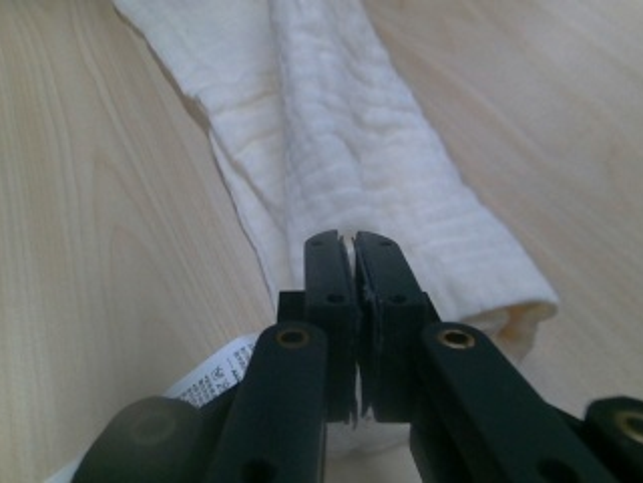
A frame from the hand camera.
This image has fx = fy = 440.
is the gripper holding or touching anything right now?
it looks like it's pinching or touching the white cloth, though the jaws hide the exact contact.
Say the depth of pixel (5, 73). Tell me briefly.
Its depth is about 23.1 cm.
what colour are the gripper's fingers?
black
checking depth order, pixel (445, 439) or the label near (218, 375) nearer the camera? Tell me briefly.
It's pixel (445, 439).
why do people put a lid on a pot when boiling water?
the lid keeps heat in, so the water boils faster.
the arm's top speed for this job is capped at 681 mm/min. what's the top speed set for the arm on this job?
it's capped at 681 mm/min.
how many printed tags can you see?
there's one printed tag.
